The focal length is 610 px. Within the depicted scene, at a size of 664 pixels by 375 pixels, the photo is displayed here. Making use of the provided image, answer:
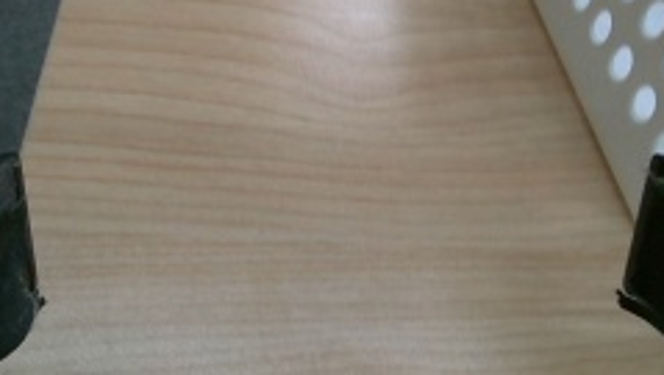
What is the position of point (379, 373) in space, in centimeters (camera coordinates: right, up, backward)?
(0.9, -3.9, -12.9)

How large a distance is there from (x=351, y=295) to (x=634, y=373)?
6.6cm

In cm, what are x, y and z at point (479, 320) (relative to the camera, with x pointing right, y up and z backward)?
(3.3, -3.0, -14.2)

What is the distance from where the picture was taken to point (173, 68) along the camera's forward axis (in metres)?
0.166

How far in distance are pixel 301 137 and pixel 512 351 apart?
7.2cm

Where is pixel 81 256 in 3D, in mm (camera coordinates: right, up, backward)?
(-55, -15, -129)

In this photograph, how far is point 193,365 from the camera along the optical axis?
0.121 metres

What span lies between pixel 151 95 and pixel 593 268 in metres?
0.122

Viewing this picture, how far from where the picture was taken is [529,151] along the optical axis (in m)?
0.177

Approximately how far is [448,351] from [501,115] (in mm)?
78

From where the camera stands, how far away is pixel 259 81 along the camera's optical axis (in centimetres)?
17.0

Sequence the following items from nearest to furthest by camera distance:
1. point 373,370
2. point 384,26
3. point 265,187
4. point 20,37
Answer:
point 373,370 < point 265,187 < point 384,26 < point 20,37

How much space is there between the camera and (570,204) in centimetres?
16.9

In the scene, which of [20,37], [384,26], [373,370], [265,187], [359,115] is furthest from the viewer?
[20,37]

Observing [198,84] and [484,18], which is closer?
[198,84]

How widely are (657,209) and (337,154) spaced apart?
0.282ft

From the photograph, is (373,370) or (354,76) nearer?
(373,370)

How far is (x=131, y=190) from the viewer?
0.462 ft

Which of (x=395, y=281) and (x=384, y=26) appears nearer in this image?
(x=395, y=281)

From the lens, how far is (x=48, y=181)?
0.449 feet

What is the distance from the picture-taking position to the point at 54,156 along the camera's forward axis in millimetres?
141

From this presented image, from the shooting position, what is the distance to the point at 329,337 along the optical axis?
132 millimetres

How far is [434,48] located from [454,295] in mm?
85
